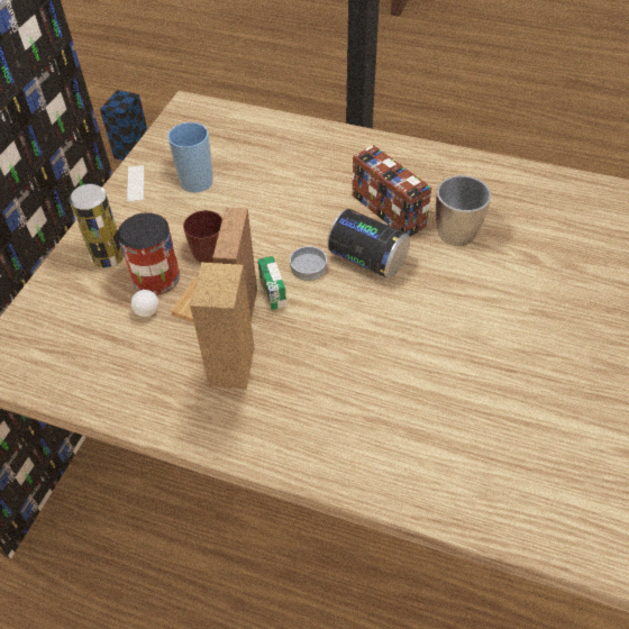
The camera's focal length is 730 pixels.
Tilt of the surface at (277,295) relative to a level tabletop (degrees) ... 89 degrees
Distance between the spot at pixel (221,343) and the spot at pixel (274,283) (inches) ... 6.9 inches
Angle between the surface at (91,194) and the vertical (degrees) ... 90 degrees
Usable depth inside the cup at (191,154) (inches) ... 3.9 inches
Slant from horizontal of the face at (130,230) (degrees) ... 0 degrees
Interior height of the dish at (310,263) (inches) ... 0.6 inches
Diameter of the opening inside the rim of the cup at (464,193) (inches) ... 3.0 inches
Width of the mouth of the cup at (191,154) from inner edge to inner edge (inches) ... 2.5 inches
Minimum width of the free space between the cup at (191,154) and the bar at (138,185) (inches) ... 2.5 inches
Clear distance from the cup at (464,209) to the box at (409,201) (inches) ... 0.3 inches
